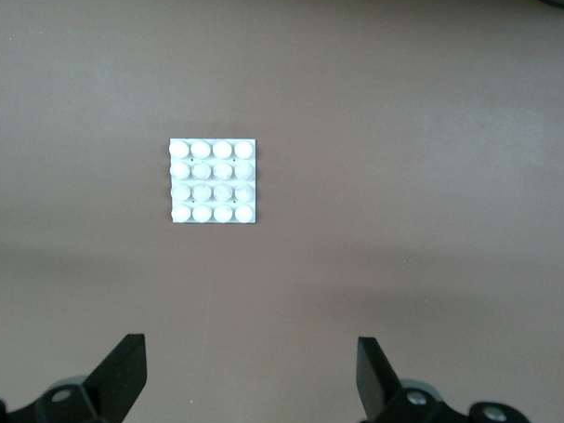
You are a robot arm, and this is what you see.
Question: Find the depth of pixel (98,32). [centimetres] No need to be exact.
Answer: 52 cm

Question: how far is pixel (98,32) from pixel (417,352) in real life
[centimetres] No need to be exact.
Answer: 70 cm

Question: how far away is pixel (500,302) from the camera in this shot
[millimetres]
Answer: 588 mm

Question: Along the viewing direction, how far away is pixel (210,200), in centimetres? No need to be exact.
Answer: 55 cm

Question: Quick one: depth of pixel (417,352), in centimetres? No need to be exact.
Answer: 60 cm

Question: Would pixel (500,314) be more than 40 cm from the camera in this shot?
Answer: yep

